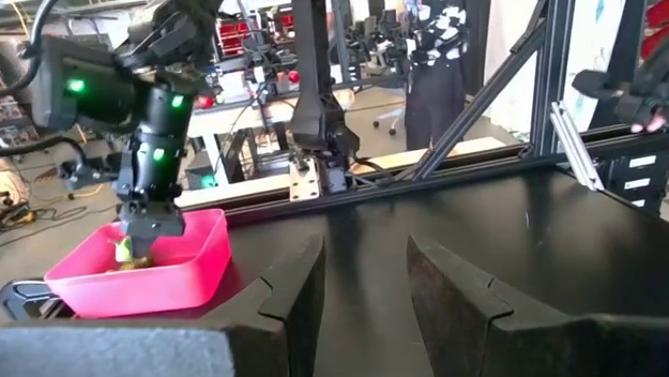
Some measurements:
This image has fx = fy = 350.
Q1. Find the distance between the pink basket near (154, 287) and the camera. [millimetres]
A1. The pink basket near (154, 287) sits about 386 millimetres away.

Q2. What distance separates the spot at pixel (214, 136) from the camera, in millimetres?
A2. Approximately 1591 millimetres.

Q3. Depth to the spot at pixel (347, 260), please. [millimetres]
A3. Maybe 438 millimetres.

